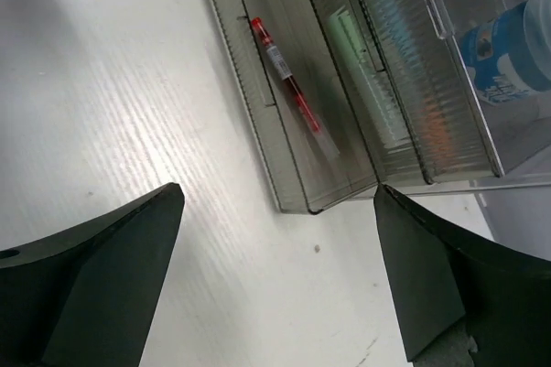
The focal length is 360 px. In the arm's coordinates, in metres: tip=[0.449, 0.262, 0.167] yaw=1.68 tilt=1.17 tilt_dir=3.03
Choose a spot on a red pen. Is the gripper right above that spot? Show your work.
Red pen: pixel (324, 139)
Spot straight below the gripper: (196, 213)
Error right in the image ≈ 0.113 m
Error up in the image ≈ 0.072 m
Image right, in the arm's axes = (cos(yaw), sin(yaw)) = (cos(1.68), sin(1.68)) = (-0.109, 0.994)
Image up, in the arm's axes = (-sin(yaw), cos(yaw)) = (-0.994, -0.109)
Move = error right · image right + error up · image up = 0.113 · (-0.109, 0.994) + 0.072 · (-0.994, -0.109) = (-0.084, 0.104) m
Goal = tip + move = (0.449, 0.262) + (-0.084, 0.104) = (0.365, 0.366) m
Length of the move = √((-0.084)² + 0.104²) = 0.134 m
Lined up (within 0.02 m)? 0.134 ≥ 0.02, so no
